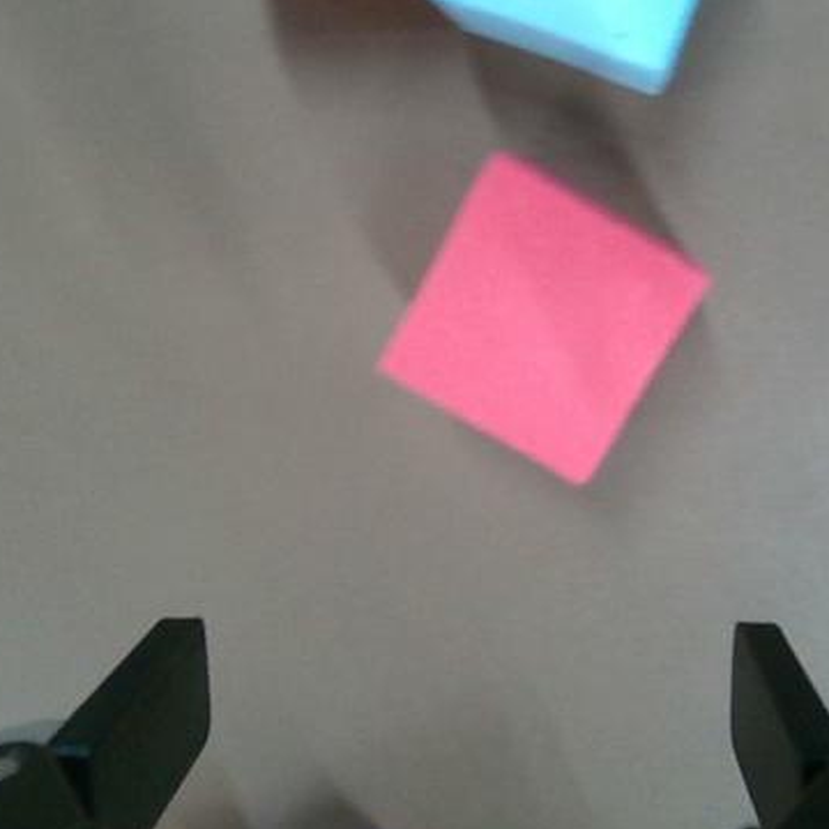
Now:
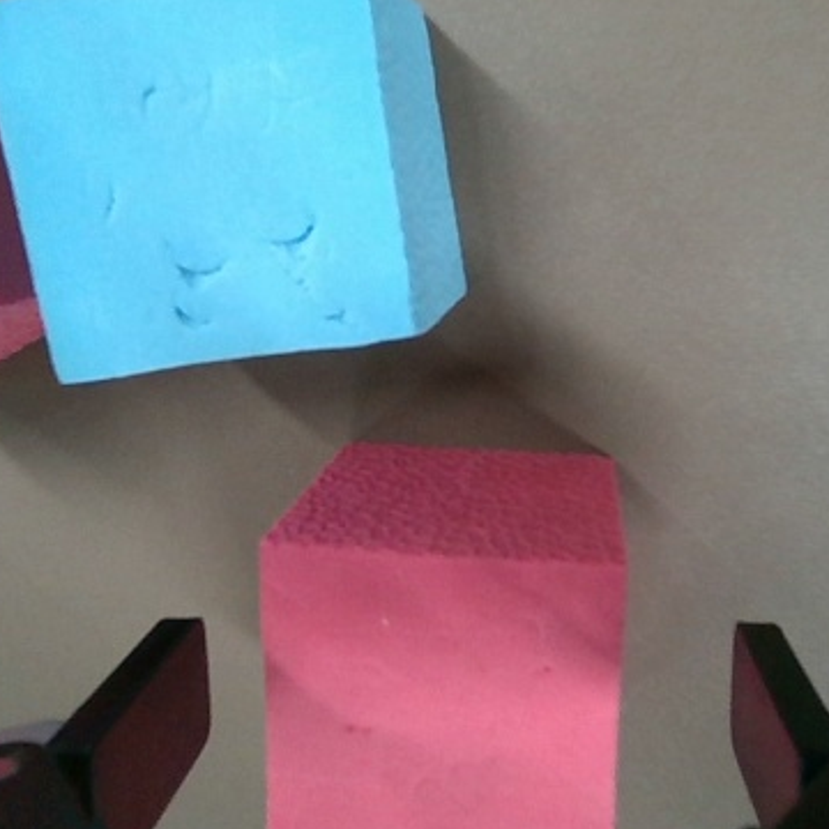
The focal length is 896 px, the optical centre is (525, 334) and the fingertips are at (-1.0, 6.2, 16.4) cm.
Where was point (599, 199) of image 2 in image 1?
[780, 75]
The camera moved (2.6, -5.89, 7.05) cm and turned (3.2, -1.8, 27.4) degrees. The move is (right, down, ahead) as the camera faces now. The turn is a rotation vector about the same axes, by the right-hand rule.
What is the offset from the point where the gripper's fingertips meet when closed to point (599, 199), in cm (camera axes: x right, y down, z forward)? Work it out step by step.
In image 1: (780, 75)
Lens distortion: small
With the camera's turn undone = (780, 75) rotated by (-3.2, 1.8, -27.4) degrees = (670, 32)
Parallax in y = 32 − 199 = -167 px
Pixels from centre = 32 − 334 = -302 px
Depth = (focal length × move down − pixels from centre × move ahead) ÷ parallax = (896 × (-5.89) − (-302) × 7.05) ÷ (-167) = (-5277.44 − (-2129.1)) ÷ (-167) = -3148.34 ÷ (-167) = 18.9 cm
Right of the camera = (x − centre x) × depth ÷ focal length = (599 − 525) × 18.9 ÷ 896 = 1.6 cm
Down from the camera = (y − centre y) × depth ÷ focal length = (199 − 334) × 18.9 ÷ 896 = -2.8 cm
Offset = (right, down, depth) − fingertips = (1.6, -2.8, 18.9) − (-1.0, 6.2, 16.4) = (2.6, -9.0, 2.5) cm
Is that point where the fingertips would close? no
